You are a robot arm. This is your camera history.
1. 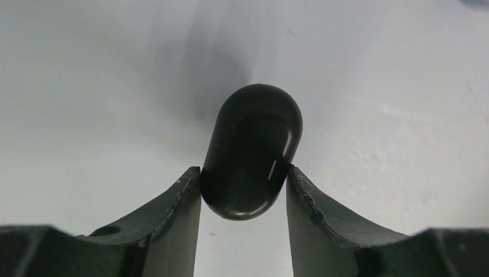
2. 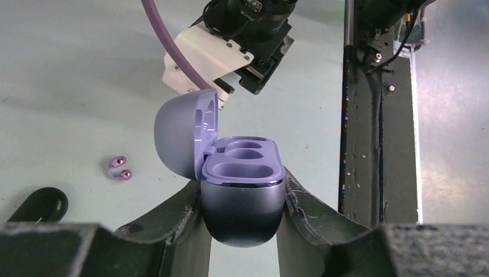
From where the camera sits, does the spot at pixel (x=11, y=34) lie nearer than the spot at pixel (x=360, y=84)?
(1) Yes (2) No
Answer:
(1) Yes
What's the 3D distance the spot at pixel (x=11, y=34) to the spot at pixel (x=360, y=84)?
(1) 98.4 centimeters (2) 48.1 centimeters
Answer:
(2) 48.1 centimeters
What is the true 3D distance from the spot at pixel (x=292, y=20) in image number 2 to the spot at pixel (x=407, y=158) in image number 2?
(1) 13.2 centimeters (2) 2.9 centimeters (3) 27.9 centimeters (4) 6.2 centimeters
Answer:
(3) 27.9 centimeters
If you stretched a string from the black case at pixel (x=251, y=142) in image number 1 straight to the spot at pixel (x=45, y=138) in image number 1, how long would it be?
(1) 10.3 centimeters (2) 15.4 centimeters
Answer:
(1) 10.3 centimeters
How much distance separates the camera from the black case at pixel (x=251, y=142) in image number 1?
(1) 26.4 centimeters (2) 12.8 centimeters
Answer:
(2) 12.8 centimeters
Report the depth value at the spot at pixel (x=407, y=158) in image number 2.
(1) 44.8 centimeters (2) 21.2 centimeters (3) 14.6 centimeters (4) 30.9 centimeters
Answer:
(1) 44.8 centimeters
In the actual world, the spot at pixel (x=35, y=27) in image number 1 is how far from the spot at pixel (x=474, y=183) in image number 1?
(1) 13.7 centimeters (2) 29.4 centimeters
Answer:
(2) 29.4 centimeters
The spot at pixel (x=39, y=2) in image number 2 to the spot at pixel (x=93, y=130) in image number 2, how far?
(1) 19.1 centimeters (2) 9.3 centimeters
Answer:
(1) 19.1 centimeters
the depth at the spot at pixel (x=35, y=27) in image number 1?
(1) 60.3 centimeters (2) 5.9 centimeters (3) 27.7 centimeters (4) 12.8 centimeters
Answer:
(4) 12.8 centimeters
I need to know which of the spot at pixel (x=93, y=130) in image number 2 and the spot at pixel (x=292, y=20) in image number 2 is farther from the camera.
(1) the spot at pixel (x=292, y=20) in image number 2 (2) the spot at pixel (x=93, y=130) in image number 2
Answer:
(1) the spot at pixel (x=292, y=20) in image number 2
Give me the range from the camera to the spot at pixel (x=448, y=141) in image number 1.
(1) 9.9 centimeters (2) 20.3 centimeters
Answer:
(2) 20.3 centimeters
